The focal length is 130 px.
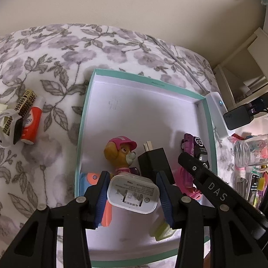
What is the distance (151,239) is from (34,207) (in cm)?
18.1

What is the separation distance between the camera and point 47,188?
14.2cm

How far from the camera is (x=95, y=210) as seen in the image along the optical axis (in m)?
0.069

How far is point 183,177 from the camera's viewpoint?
181 millimetres

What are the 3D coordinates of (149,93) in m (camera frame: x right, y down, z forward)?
(0.028, -0.075, 0.235)

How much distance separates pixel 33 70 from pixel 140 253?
37.2 centimetres

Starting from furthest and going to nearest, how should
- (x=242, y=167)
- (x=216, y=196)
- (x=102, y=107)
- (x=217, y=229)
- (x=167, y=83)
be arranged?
(x=242, y=167), (x=167, y=83), (x=102, y=107), (x=216, y=196), (x=217, y=229)

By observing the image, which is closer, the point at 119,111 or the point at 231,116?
the point at 119,111

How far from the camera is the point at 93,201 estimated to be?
0.075m

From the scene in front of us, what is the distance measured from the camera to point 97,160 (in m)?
0.174

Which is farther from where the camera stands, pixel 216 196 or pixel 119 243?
pixel 119 243

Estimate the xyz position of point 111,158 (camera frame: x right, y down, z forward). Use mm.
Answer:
(-25, 28, 150)

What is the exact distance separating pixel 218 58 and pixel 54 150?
23.57 inches

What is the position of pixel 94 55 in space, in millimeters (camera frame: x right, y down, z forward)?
(-80, -160, 229)

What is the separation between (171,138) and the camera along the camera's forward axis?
22.1cm

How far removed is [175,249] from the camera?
0.484 feet

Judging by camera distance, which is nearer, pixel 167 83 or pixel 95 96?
pixel 95 96

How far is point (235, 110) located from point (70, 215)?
31.5cm

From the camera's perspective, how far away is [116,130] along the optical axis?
0.639ft

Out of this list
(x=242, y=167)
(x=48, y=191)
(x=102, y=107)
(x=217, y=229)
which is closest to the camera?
(x=217, y=229)

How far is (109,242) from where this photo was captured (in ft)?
0.461

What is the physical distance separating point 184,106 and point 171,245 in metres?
0.266

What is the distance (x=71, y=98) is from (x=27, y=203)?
0.174 meters
